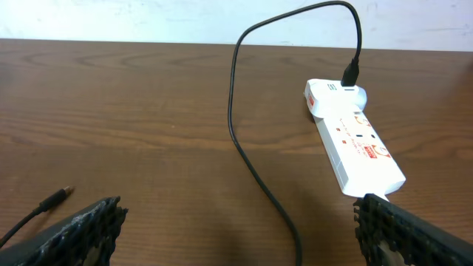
Robot, is the black plug seen at x=352, y=71 under 0.1 m from your finger tips? Format: JSON

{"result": false}

What distance lies between the white adapter seen at x=368, y=174 and the tips of the gripper? (Unit: m) A rough figure will do. Format: JSON

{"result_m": 0.19}

